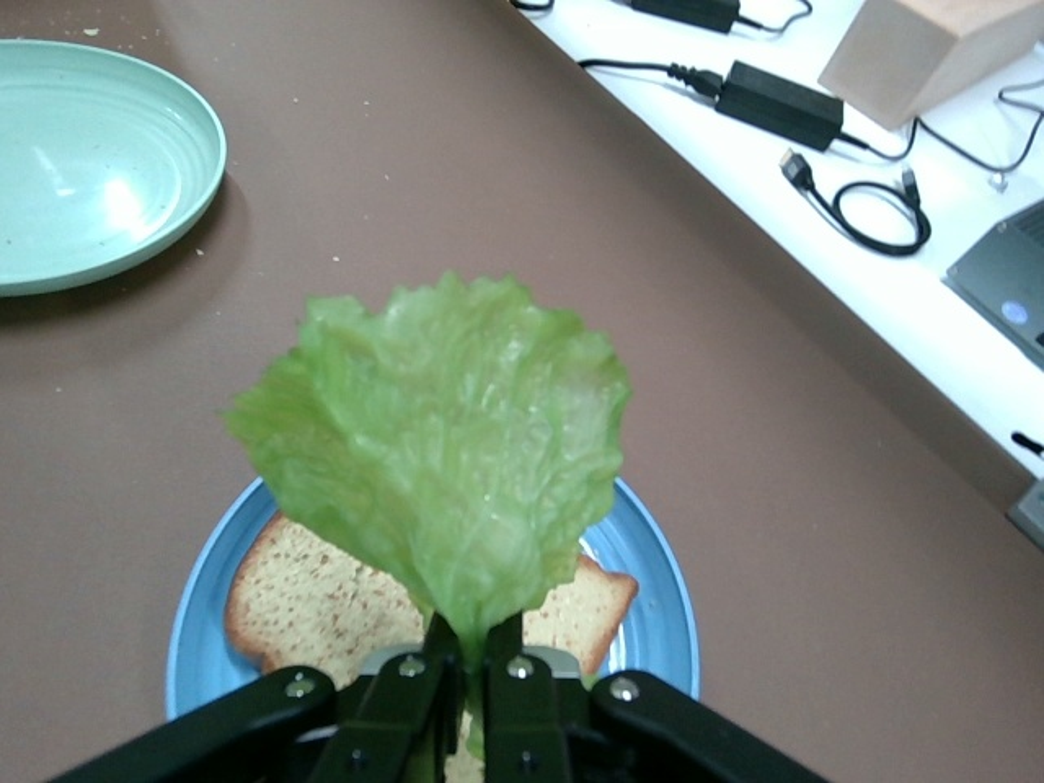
Check whether the lettuce seen at (436, 431) measures more than 18 cm from side to side.
A. Yes
B. No
Answer: B
I'm trying to figure out if the lettuce seen at (436, 431) or the bread slice seen at (305, 604) is closer to the camera. Which?
A. the lettuce
B. the bread slice
Answer: A
